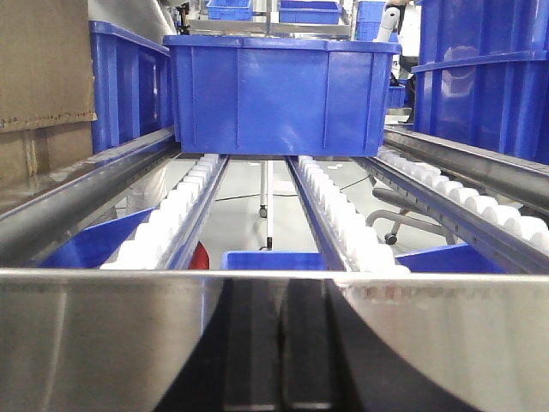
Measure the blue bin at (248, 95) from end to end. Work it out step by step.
Physical span ≈ 33.6 cm
Edge pixels: (175, 93), (384, 100)
Span in pixels = √((384 - 175)² + (100 - 93)²) = 209 px
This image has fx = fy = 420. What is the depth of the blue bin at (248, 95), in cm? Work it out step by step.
Depth = focal length · physical span / span in pixels = 420 · 33.6 / 209 = 67.5 cm
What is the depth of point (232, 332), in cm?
8.5
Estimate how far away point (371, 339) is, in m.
0.083
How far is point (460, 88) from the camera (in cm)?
78.5
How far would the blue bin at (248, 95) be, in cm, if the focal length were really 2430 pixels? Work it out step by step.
Depth = focal length · physical span / span in pixels = 2430 · 33.6 / 209 = 390.7 cm
